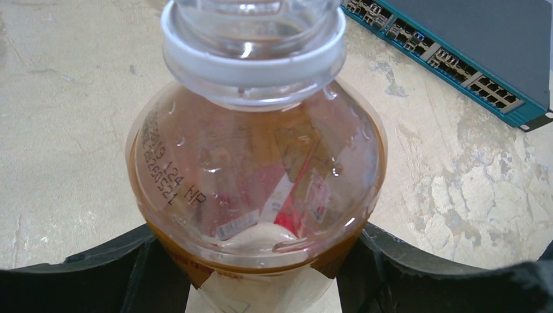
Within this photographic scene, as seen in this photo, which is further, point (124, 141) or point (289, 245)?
point (124, 141)

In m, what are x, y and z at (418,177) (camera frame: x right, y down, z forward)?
(0.154, 0.021, 0.310)

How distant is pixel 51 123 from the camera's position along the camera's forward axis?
0.743ft

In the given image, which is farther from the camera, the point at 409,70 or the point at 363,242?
the point at 409,70

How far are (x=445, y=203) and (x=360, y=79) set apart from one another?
0.567 feet

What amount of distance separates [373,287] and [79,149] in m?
0.242

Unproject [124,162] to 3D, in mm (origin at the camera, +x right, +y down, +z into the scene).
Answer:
(-128, 4, 230)

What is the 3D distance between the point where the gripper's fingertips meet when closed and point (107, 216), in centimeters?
13.9

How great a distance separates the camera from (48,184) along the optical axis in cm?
20.9

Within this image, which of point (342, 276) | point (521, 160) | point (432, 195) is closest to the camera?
point (342, 276)

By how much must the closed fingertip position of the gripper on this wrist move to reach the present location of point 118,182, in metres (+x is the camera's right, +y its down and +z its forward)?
(-0.121, -0.004, 0.074)

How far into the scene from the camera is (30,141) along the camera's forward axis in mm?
217

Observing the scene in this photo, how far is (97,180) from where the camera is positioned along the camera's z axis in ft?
0.719

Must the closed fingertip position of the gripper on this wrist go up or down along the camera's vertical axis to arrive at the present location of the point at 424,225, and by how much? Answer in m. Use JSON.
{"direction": "down", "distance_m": 0.045}

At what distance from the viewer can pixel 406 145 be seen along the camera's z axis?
1.062 ft

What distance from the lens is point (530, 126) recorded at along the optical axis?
386 mm

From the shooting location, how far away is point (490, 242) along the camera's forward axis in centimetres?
30.1

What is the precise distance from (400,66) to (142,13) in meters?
0.321

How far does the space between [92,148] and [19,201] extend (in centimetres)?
5.9

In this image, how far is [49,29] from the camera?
25.9 cm

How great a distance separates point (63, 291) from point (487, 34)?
516mm

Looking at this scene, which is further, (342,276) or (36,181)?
(36,181)

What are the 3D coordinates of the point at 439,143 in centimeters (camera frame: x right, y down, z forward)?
(19.3, -1.7, 34.0)

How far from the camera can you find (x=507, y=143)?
377 mm

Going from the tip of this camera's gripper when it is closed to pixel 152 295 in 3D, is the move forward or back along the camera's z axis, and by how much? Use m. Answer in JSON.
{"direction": "back", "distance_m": 0.061}

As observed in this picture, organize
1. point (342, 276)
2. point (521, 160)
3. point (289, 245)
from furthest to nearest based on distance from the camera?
point (521, 160), point (342, 276), point (289, 245)
